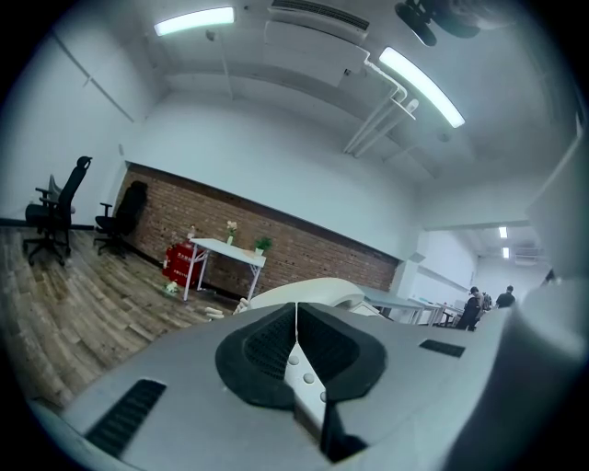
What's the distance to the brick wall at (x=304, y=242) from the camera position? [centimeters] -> 204.5 centimeters
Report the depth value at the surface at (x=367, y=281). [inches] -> 87.6 inches
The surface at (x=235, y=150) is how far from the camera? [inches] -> 69.2 inches
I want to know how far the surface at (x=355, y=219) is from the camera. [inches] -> 81.1 inches
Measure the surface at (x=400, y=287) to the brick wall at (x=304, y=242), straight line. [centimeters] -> 206.6 centimeters
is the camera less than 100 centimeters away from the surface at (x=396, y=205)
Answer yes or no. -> no
